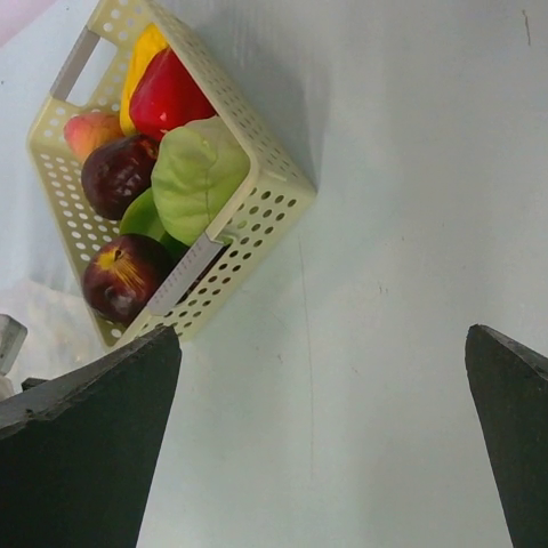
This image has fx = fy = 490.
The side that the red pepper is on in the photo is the left.
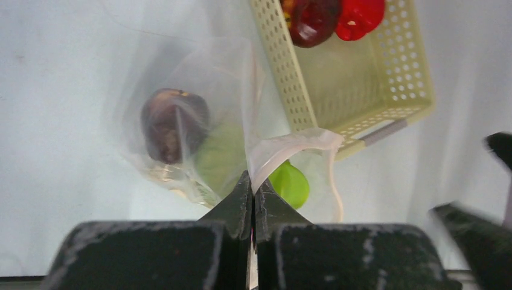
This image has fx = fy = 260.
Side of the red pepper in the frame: right.
